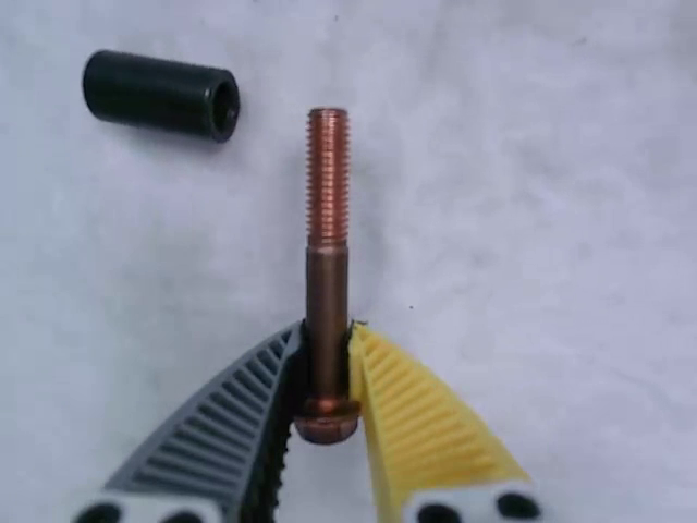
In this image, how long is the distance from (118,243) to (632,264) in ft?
0.499

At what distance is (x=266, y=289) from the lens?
153 mm

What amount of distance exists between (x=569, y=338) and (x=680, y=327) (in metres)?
0.028

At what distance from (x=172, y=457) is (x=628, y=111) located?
4.98 inches

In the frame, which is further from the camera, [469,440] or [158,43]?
[158,43]

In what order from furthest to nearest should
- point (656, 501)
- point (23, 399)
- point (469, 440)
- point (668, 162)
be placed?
point (23, 399)
point (656, 501)
point (668, 162)
point (469, 440)

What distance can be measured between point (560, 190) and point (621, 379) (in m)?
0.057

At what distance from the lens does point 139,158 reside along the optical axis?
15.0 cm

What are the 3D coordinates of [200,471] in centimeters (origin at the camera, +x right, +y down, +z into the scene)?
(-2.5, 3.5, 8.1)

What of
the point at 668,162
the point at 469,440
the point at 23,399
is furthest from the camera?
the point at 23,399

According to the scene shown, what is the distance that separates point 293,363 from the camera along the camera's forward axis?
11.3 centimetres

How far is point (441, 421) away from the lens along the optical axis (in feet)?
0.315

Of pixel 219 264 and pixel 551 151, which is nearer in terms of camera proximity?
pixel 551 151

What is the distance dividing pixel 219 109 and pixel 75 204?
63 millimetres

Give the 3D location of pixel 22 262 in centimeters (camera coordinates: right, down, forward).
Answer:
(-11.2, 0.0, 16.9)

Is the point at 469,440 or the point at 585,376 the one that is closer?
the point at 469,440

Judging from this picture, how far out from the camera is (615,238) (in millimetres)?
129

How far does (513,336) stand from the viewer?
0.141 meters

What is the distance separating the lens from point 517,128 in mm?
127

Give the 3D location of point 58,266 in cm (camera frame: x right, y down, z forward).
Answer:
(-9.9, 0.2, 16.6)

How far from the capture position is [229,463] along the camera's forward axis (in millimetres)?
83

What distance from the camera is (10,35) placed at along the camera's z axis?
14.6 cm

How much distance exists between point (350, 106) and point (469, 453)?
9.1 cm
